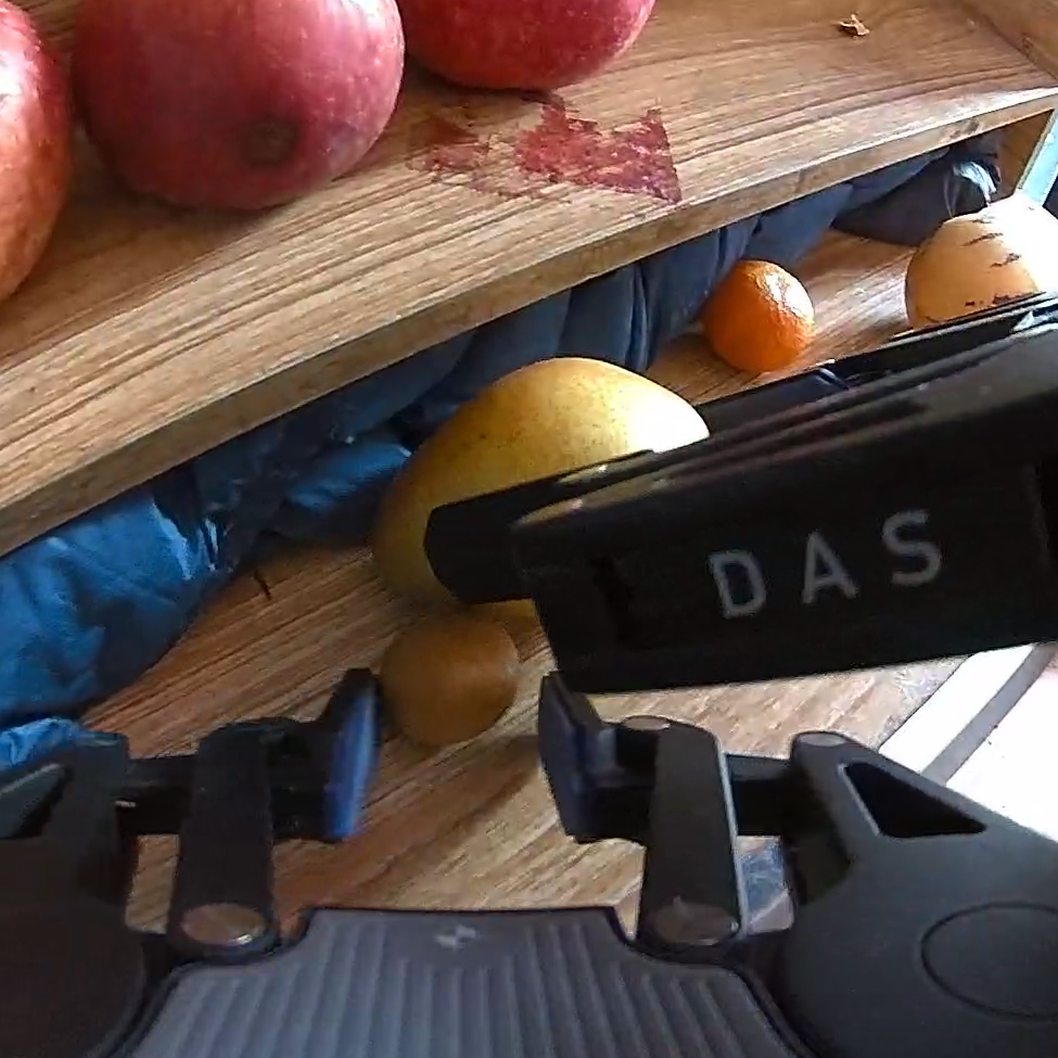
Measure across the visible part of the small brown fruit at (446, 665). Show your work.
True span ≈ 2.7 cm
Endpoints: (428, 614), (472, 739)
Span in the image = sqrt((472 - 428)^2 + (739 - 614)^2) = 133 px
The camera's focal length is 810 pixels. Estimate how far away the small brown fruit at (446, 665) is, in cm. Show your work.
Distance = focal length * true span / span in the image = 810 * 2.7 / 133 = 16.4 cm
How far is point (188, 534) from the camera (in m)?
0.15
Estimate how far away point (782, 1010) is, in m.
0.05
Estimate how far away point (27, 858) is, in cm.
6.4
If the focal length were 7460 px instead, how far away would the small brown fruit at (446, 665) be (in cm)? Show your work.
Distance = focal length * true span / span in the image = 7460 * 2.7 / 133 = 151.4 cm
